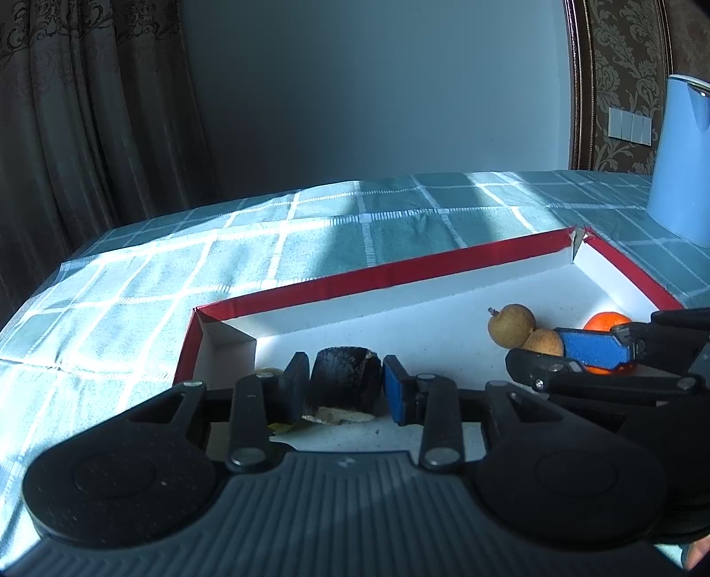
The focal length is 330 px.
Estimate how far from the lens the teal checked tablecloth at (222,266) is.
~31.9 cm
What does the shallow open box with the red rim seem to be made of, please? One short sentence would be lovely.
It seems to be made of cardboard.
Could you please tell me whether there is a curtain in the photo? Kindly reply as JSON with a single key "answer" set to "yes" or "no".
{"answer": "yes"}
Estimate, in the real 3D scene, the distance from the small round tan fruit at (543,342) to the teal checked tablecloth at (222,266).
~28.8 cm
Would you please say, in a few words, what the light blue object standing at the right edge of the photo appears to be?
A jug or kettle
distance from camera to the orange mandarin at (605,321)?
~15.3 cm
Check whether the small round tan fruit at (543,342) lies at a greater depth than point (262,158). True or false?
false
